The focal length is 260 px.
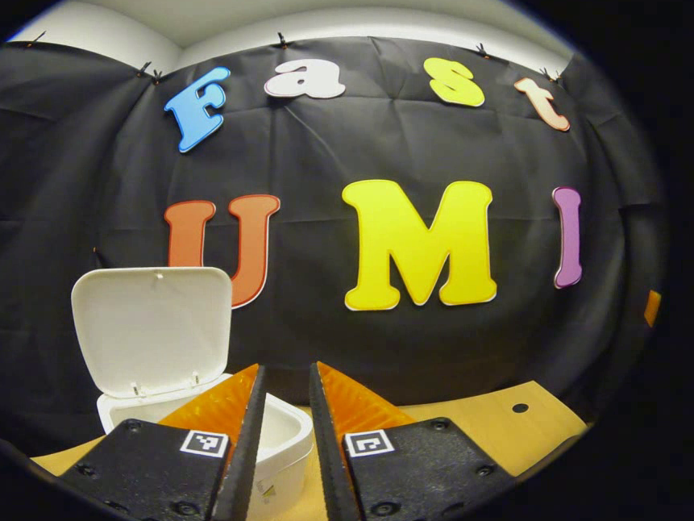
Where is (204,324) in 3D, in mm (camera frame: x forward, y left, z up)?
(277, 175, -93)

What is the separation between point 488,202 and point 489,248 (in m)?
0.121

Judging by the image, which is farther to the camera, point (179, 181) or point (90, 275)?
point (179, 181)

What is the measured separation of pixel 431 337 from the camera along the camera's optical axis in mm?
528

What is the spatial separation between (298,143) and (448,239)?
1.409ft

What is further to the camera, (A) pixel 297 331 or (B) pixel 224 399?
(A) pixel 297 331

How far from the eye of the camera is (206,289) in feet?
0.904

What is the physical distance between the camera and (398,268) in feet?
1.730

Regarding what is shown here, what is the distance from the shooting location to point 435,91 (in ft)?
1.877

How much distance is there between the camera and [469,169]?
1.786 ft

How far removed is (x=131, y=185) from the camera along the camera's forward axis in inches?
20.62

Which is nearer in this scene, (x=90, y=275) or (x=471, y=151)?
(x=90, y=275)

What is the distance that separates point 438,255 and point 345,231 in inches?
8.18

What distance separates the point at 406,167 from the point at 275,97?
0.433 metres

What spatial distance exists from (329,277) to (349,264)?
0.050 metres

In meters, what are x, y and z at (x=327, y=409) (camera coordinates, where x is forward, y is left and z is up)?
(0.089, 0.005, -0.068)

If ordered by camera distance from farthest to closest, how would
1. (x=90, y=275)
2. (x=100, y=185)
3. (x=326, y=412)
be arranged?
1. (x=100, y=185)
2. (x=90, y=275)
3. (x=326, y=412)

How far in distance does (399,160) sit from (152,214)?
2.135 feet

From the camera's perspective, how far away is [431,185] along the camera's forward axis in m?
0.544

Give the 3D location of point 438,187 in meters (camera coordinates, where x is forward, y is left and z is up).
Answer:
(0.544, -0.214, 0.184)

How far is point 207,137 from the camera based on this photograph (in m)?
0.567

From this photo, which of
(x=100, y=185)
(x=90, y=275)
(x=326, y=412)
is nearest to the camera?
(x=326, y=412)

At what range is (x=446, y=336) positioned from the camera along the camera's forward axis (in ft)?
1.724
